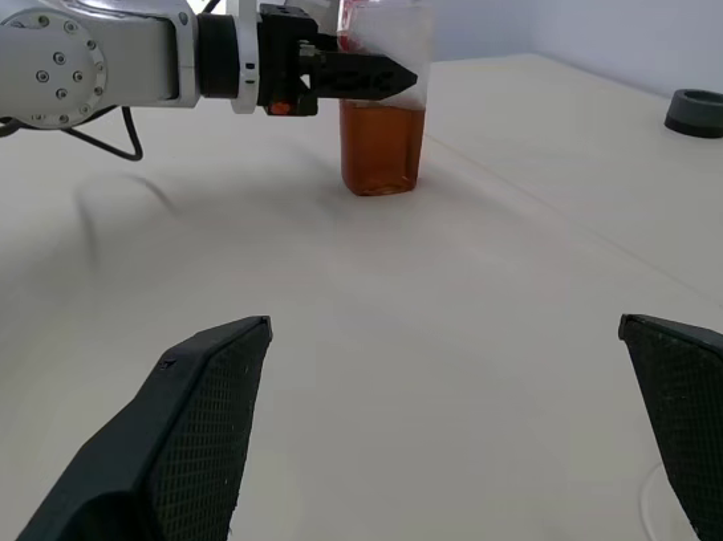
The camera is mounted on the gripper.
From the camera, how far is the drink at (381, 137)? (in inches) Around 14.5 inches
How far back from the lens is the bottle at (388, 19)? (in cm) Around 32.6 centimetres
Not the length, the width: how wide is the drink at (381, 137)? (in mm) Around 57 millimetres
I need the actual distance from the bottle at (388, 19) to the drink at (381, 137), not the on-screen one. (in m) Around 0.076 metres
